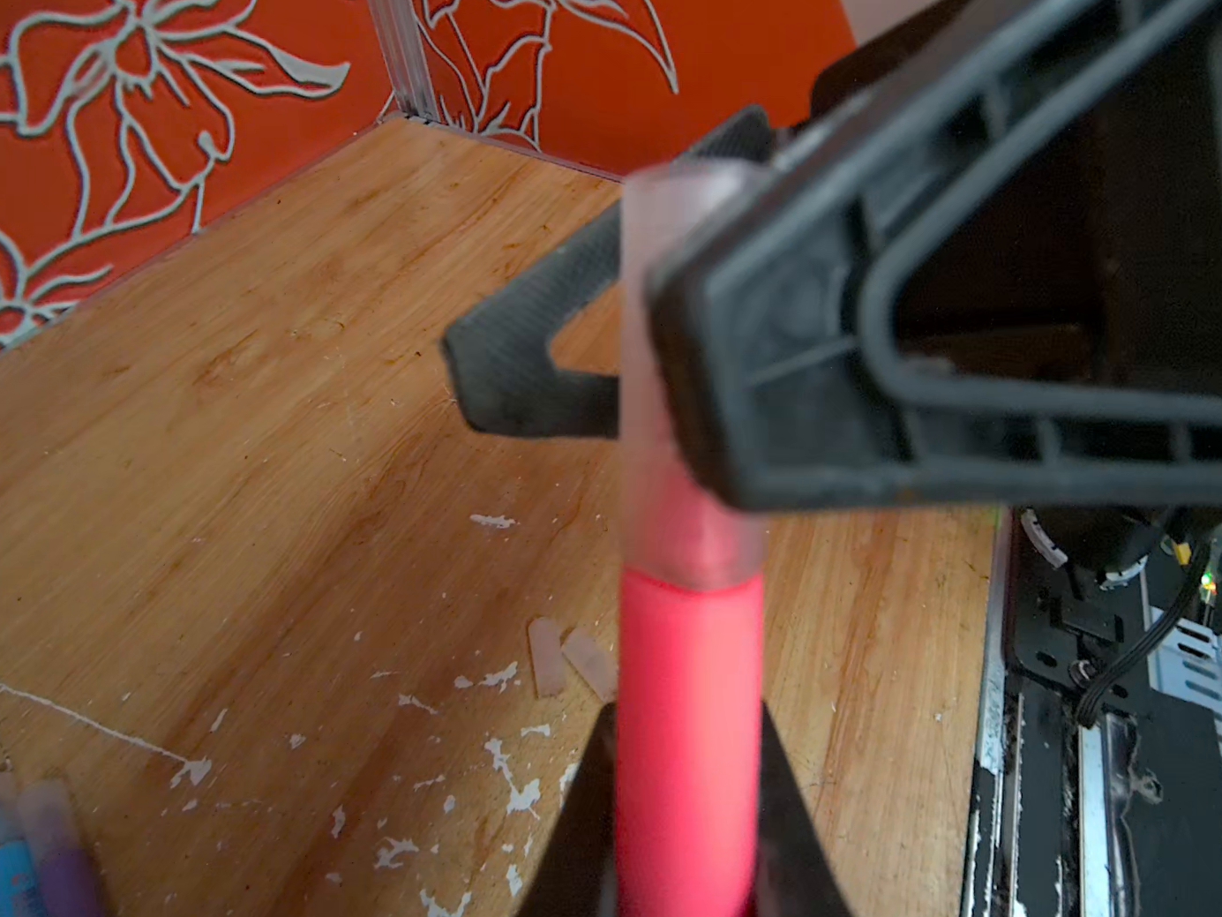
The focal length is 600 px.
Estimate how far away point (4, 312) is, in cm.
47.3
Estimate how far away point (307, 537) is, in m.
0.364
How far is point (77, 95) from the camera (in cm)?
47.4
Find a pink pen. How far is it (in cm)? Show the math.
Position in the image: (687, 731)
Edge pixels: (623, 551), (763, 552)
Size in the image = sqrt((763 - 623)^2 + (552 - 551)^2) = 140 px
True size: about 1.4 cm
Distance from the camera = focal length * true size / size in the image = 600 * 1.4 / 140 = 6.0 cm
